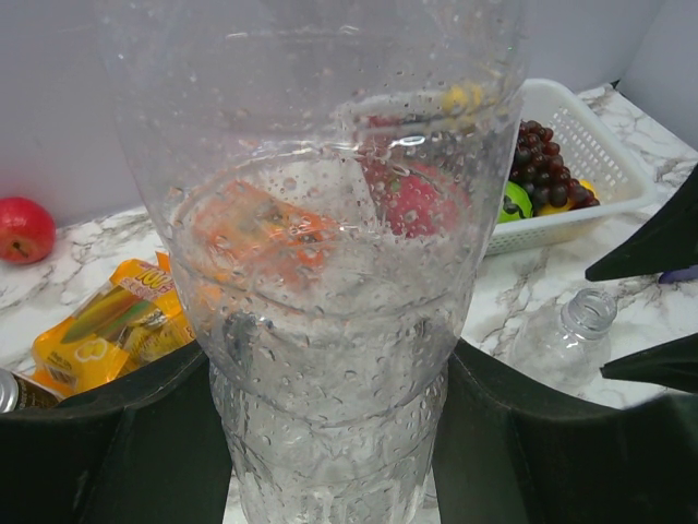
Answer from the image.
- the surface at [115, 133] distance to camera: 0.52 m
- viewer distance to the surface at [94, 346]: 0.38 m
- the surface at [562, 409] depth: 0.07 m
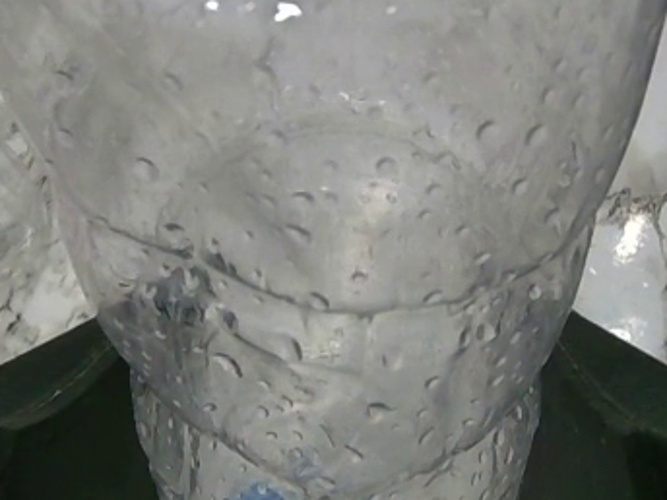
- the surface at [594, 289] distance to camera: 0.28 m
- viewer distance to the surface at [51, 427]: 0.08 m
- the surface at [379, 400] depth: 0.07 m
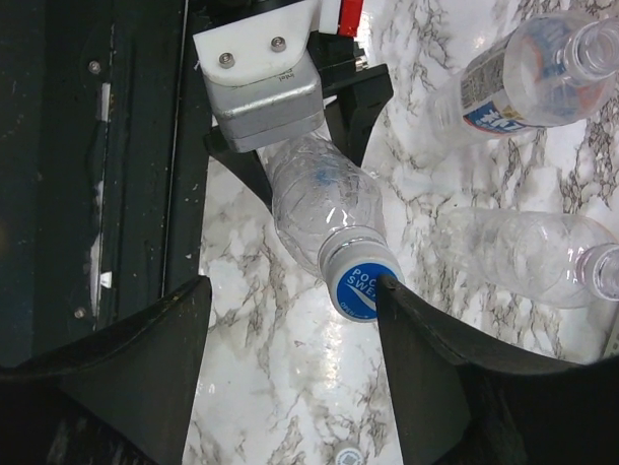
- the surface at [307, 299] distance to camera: 0.41 m
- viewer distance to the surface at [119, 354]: 0.08 m
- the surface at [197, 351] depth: 0.13 m
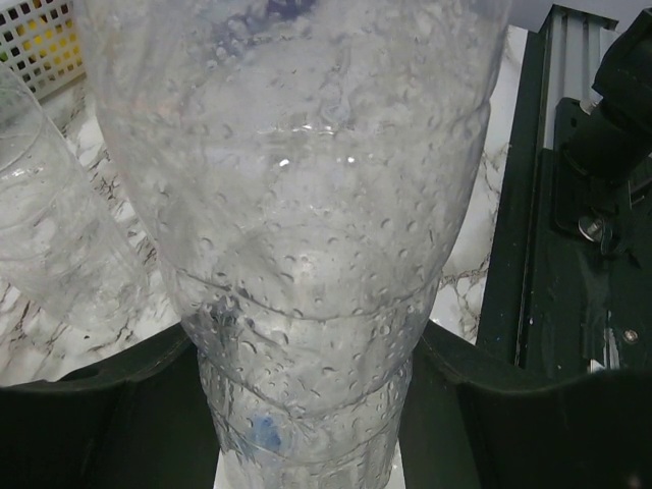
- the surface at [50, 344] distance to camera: 0.26 m
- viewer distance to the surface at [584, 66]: 0.51 m
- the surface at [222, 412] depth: 0.09 m
